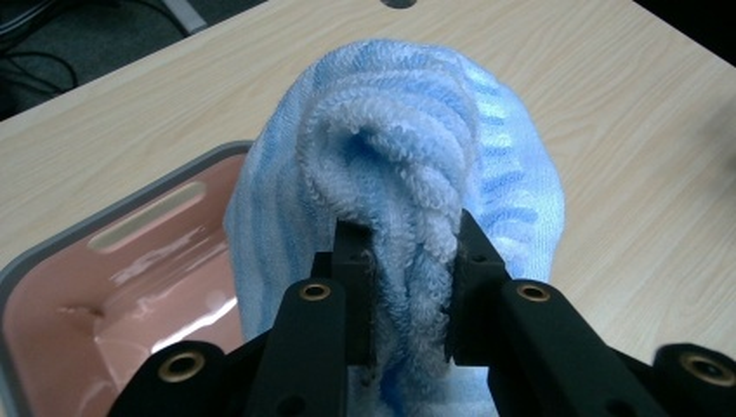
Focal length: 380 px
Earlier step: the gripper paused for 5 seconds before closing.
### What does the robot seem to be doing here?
It is holding up a piece of cloth in its gripper next to a container.

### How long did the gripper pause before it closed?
5 seconds

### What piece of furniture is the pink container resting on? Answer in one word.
Table

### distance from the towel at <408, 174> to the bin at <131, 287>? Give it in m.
The Euclidean distance from the towel at <408, 174> to the bin at <131, 287> measures 0.297 m.

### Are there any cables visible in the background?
Yes, at the top left.

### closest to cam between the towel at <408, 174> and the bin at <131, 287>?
Looking at the towel at <408, 174> and the bin at <131, 287>, what sits nearer the lens is the towel.

